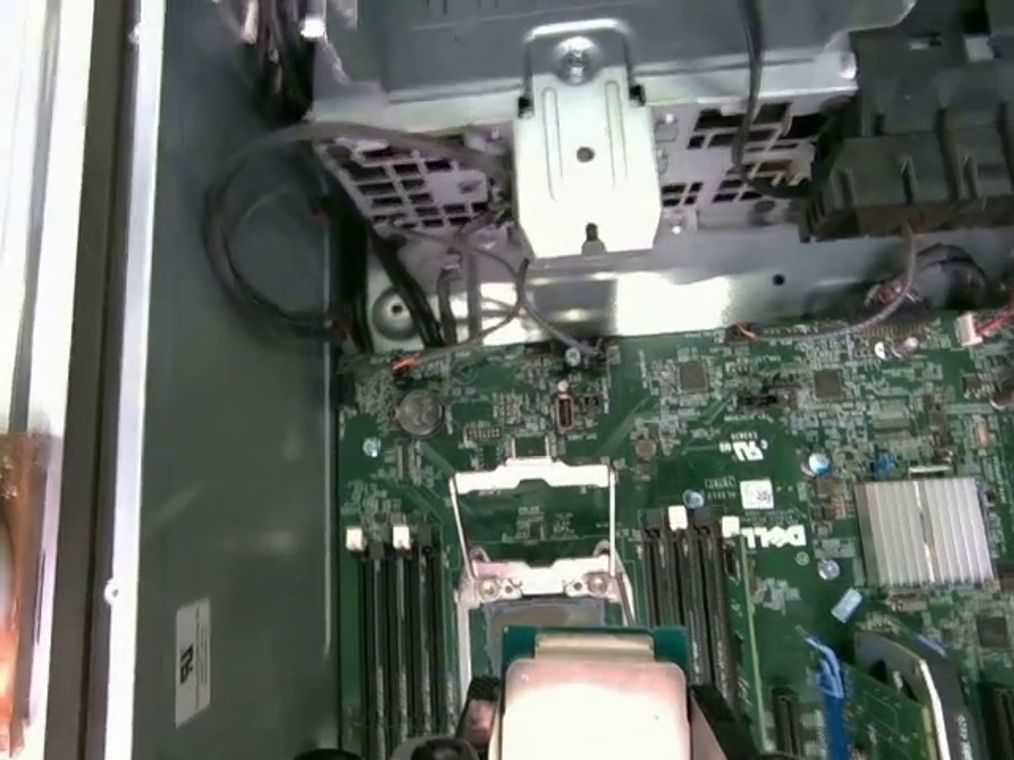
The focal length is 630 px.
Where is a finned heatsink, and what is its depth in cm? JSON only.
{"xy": [927, 531], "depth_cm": 26.1}
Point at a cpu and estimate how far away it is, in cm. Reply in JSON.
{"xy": [590, 705], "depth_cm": 15.1}
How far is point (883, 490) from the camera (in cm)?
26.3
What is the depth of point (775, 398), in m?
0.28
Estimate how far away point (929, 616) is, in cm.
26.1
